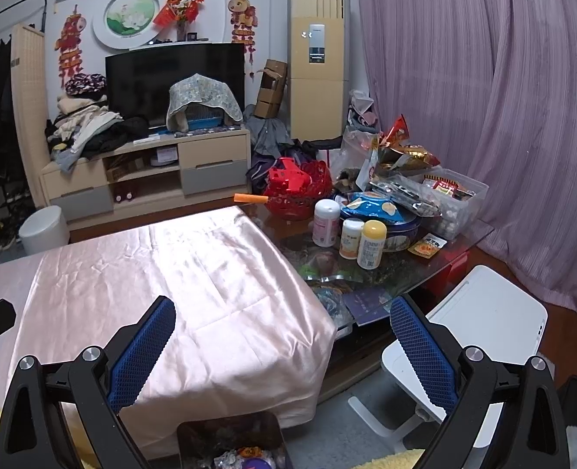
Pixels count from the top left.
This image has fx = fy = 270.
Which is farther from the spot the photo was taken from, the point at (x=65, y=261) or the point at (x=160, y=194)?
The point at (x=160, y=194).
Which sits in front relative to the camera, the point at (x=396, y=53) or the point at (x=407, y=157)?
The point at (x=407, y=157).
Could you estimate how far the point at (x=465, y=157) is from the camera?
About 137cm.
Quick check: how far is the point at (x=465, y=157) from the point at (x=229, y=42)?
About 200cm.
